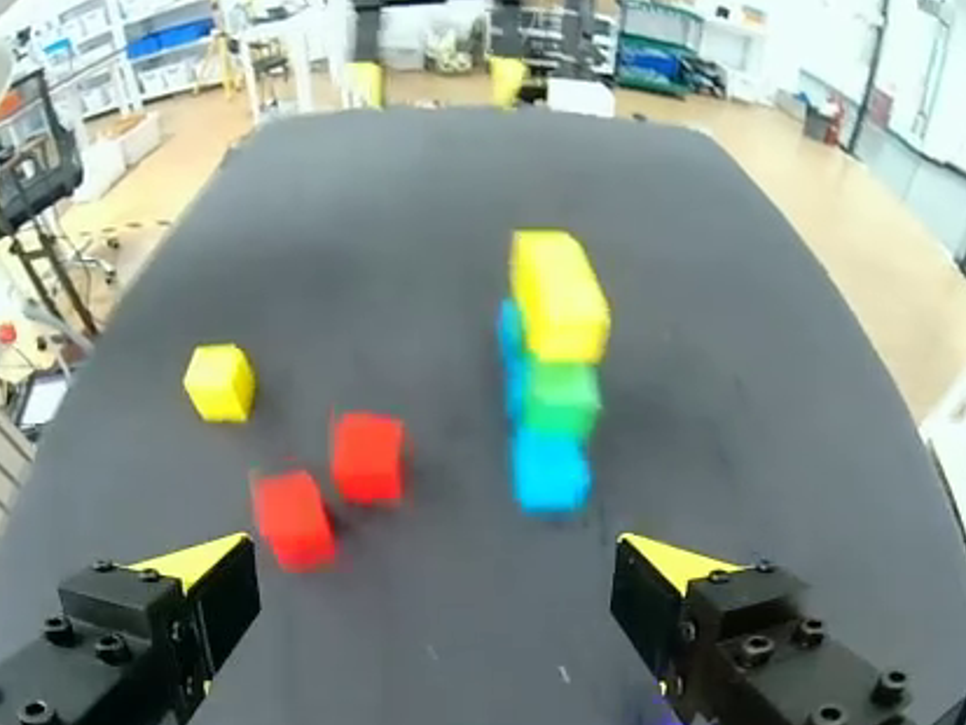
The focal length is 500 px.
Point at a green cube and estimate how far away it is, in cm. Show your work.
Position in the image: (564, 403)
Edge pixels: (524, 396), (598, 403)
Apparent size = sqrt((598 - 524)^2 + (403 - 396)^2) = 74 px
Real size: about 3.5 cm
Depth = focal length * real size / apparent size = 500 * 3.5 / 74 = 23.6 cm
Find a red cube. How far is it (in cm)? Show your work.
Position in the image: (368, 438)
Edge pixels: (368, 415), (368, 501)
Apparent size = 501 - 415 = 86 px
Real size: about 4.5 cm
Depth = focal length * real size / apparent size = 500 * 4.5 / 86 = 26.2 cm
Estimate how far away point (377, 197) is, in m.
0.461
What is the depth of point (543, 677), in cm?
18.8
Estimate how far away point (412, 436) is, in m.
0.279
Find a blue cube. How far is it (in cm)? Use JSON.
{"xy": [548, 466], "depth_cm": 23.0}
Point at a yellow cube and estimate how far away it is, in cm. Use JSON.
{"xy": [221, 375], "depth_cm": 26.8}
